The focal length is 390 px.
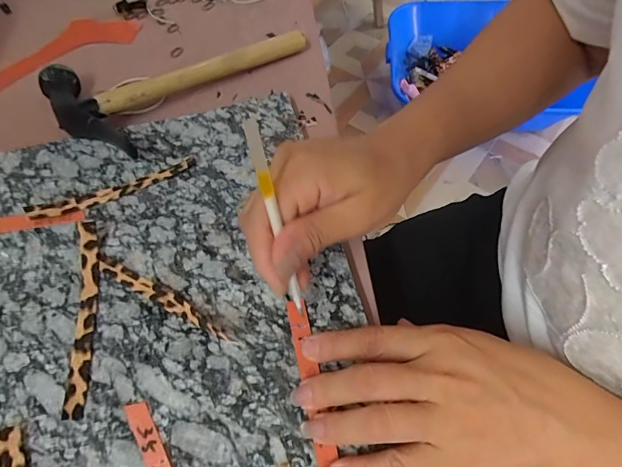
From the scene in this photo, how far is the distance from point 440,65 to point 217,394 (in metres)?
1.301

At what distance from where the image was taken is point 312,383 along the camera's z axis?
22.0 cm

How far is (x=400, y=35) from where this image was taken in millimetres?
1292

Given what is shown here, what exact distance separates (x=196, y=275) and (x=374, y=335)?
129 mm

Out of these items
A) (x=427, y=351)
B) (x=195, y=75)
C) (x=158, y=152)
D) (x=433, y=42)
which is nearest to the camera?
(x=427, y=351)

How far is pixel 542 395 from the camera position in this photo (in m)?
0.195

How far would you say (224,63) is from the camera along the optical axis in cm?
37.5

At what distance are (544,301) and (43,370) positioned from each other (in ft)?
1.029

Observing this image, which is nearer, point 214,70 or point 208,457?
point 208,457

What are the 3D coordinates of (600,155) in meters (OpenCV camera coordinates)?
(0.121, -0.033, 0.164)

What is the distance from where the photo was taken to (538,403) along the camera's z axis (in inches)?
7.54

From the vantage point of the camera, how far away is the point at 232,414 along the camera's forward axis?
228mm

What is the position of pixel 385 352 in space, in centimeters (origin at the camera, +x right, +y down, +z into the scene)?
(4.1, 6.6, 21.8)

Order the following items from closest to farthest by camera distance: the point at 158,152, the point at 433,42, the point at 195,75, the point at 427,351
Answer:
the point at 427,351 < the point at 158,152 < the point at 195,75 < the point at 433,42

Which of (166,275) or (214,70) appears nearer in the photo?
(166,275)

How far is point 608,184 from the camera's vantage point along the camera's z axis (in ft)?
0.534

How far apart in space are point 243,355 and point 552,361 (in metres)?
0.177

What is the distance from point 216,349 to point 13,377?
125mm

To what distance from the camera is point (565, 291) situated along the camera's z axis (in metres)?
0.217

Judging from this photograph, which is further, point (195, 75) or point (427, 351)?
point (195, 75)

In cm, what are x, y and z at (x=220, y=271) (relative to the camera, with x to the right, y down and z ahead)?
(-6.3, 2.7, 27.4)

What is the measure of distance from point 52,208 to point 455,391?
0.301 m

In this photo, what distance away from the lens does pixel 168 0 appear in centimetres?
47.1
